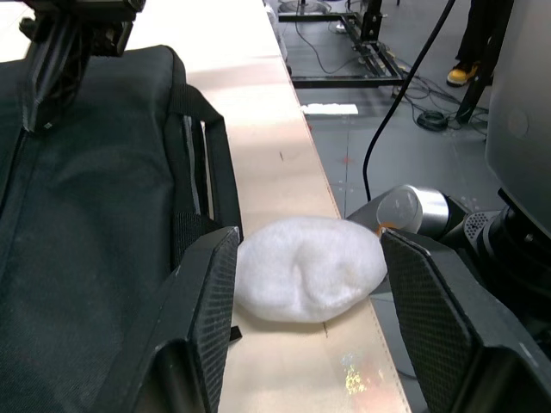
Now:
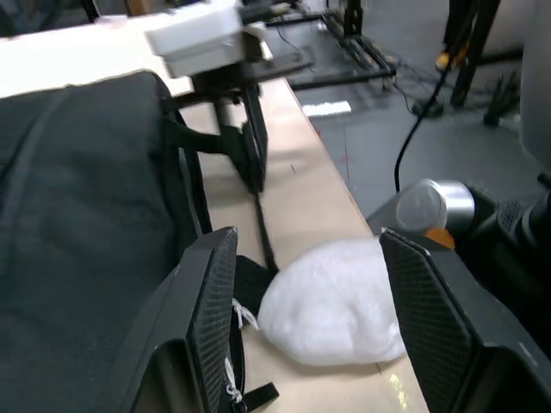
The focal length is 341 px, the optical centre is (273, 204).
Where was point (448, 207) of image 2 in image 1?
[424, 212]
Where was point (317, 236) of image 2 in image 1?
[291, 216]
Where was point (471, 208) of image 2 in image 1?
[445, 215]
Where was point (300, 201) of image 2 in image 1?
[282, 185]
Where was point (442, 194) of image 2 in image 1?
[419, 200]
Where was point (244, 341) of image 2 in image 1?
hidden
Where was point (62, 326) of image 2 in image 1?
[64, 256]
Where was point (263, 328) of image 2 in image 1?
hidden
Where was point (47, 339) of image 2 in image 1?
[51, 264]
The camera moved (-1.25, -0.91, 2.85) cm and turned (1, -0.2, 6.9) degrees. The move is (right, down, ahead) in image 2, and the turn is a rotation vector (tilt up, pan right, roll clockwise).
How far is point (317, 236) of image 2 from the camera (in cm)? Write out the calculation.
Same point in image 1: (291, 216)
Lens distortion: small
Corrected for the turn = (291, 216) rotated by (-1, 0.2, -6.9) degrees = (294, 220)
Shift in x = 294 − 317 = -23 px
Pixels from centre = 294 − 273 = 21 px
Depth = (focal length × move right − pixels from centre × move ahead) / shift = (341 × (-1.25) − 21 × 2.85) / (-23) = (-426.25 − 59.85) / (-23) = -486.1 / (-23) = 21.1 cm
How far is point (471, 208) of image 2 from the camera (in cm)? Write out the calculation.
Same point in image 1: (445, 215)
Lens distortion: small
Corrected for the turn = (445, 215) rotated by (-1, 0.2, -6.9) degrees = (447, 200)
Shift in x = 447 − 471 = -24 px
Pixels from centre = 447 − 273 = 174 px
Depth = (focal length × move right − pixels from centre × move ahead) / shift = (341 × (-1.25) − 174 × 2.85) / (-24) = (-426.25 − 495.9) / (-24) = -922.15 / (-24) = 38.4 cm
